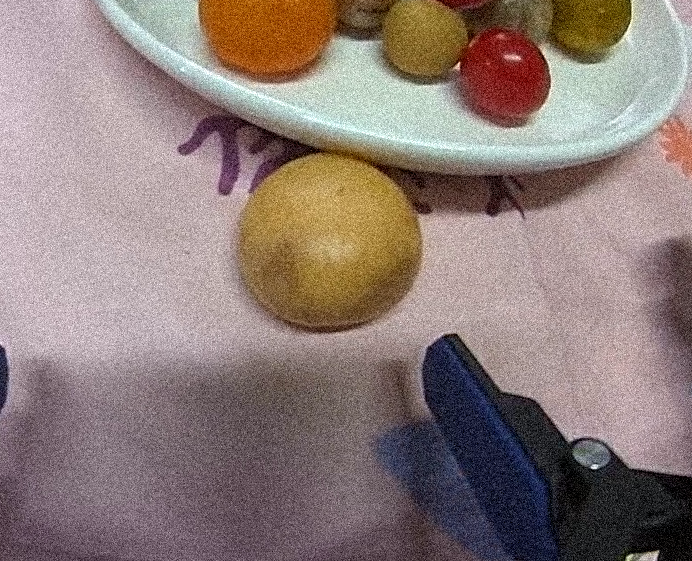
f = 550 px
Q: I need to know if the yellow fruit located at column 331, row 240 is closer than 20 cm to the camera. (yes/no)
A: Yes.
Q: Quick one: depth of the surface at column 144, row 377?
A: 13.1 cm.
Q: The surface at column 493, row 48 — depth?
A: 16.0 cm.
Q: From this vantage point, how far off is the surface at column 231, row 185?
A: 15.9 cm.
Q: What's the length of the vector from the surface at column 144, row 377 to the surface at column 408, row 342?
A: 6.9 cm.
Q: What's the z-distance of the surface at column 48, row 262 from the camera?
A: 13.8 cm.
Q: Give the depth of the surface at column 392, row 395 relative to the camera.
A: 14.0 cm.
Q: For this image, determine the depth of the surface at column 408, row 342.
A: 14.7 cm.
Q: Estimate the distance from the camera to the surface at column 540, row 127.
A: 18.1 cm.
